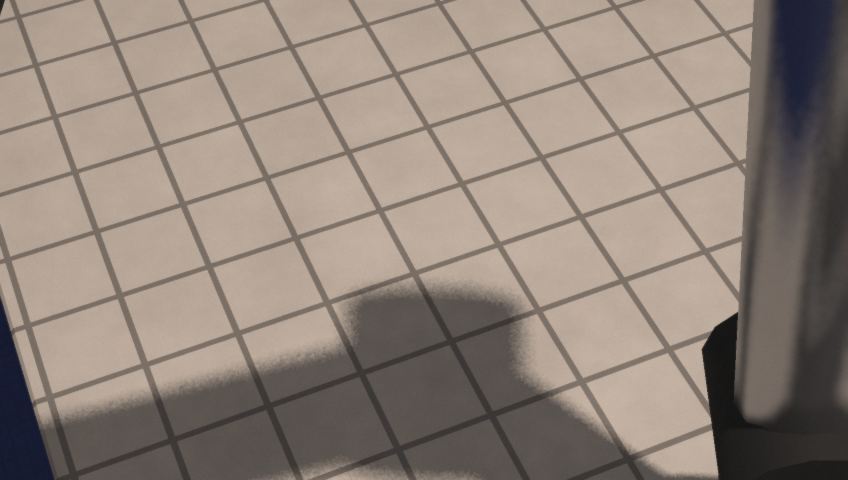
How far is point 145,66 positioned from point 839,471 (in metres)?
0.56

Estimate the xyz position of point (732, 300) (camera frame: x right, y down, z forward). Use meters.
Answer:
(0.168, 0.033, 0.798)

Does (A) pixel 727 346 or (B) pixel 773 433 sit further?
(A) pixel 727 346

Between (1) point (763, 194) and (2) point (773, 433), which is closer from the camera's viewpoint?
(1) point (763, 194)

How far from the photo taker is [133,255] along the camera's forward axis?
32.71 inches

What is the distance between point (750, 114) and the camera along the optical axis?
16.94 inches

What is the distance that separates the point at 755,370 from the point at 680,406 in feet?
0.82

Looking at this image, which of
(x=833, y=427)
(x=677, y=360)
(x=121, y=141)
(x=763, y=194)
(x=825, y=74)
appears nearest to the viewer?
(x=825, y=74)

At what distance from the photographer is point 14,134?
2.944 feet

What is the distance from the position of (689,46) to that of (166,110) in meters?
0.33

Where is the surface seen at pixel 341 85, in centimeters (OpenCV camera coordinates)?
(-5.2, -9.7, 91.8)

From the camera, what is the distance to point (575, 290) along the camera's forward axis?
2.642ft

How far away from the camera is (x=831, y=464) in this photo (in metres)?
0.51

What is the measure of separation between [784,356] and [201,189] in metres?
0.46

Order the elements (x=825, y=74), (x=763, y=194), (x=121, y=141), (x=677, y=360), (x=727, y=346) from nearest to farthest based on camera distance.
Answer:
(x=825, y=74), (x=763, y=194), (x=727, y=346), (x=677, y=360), (x=121, y=141)

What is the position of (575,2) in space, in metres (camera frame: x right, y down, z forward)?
(0.099, -0.156, 0.964)

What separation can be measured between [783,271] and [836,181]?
0.05 metres

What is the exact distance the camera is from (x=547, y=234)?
833mm

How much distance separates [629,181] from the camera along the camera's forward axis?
85.8 cm

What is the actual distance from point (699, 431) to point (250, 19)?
412 mm

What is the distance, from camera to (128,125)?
0.90m

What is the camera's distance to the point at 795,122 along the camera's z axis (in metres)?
0.41
